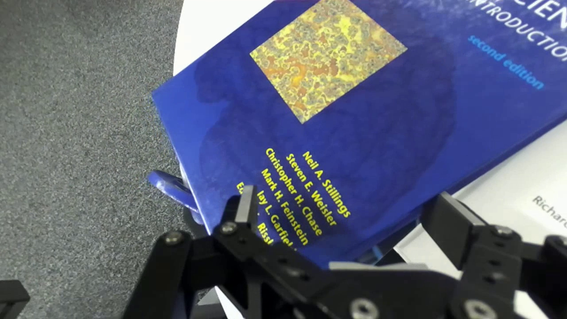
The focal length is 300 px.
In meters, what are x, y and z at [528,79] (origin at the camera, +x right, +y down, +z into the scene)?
(0.123, -0.039, 0.149)

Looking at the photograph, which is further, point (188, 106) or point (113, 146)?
point (113, 146)

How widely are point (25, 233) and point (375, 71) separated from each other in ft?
5.851

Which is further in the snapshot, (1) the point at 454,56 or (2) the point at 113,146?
(2) the point at 113,146

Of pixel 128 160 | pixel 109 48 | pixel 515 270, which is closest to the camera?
pixel 515 270

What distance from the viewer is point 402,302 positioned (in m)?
0.078

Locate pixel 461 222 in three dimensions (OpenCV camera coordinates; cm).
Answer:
(7.4, 2.6, 12.3)

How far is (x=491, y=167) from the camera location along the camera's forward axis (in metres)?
0.148

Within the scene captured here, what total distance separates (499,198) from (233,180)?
157 millimetres

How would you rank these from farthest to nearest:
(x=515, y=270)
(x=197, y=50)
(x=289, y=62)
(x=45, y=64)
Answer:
(x=45, y=64) > (x=197, y=50) > (x=289, y=62) > (x=515, y=270)

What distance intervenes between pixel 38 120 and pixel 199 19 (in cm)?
179.5

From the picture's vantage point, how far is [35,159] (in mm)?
1577

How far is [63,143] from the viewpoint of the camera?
5.102 ft

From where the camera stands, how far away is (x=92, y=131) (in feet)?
4.965

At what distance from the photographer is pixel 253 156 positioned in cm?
18.6

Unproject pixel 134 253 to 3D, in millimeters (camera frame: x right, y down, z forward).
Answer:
(-558, 367, 1176)

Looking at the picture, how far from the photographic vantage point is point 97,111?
1.558m

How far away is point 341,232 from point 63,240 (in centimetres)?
155.1

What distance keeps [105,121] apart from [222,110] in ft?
5.089

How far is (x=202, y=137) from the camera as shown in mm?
204

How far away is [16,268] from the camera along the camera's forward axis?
4.423ft

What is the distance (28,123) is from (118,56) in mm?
644

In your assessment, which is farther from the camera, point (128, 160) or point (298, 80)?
point (128, 160)
